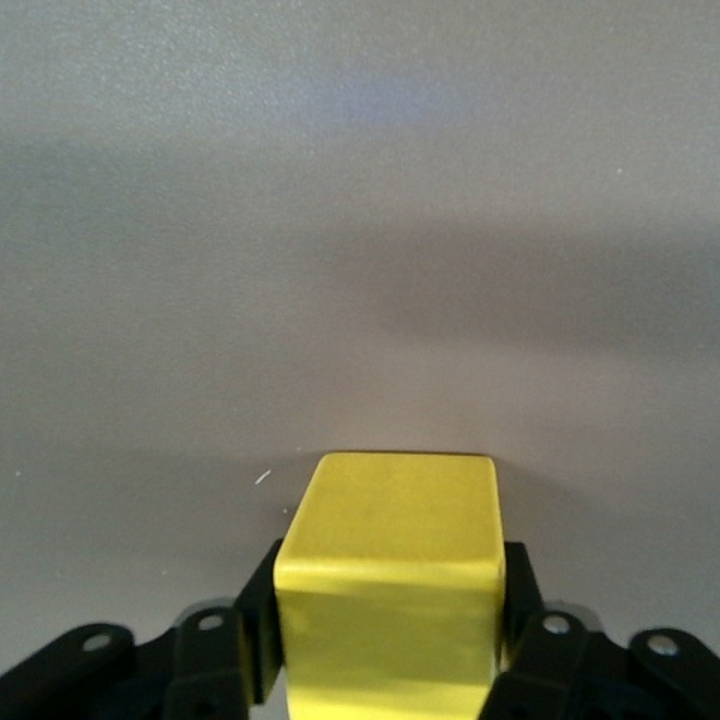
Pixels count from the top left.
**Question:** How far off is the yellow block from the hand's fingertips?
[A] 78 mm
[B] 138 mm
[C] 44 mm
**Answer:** [C] 44 mm

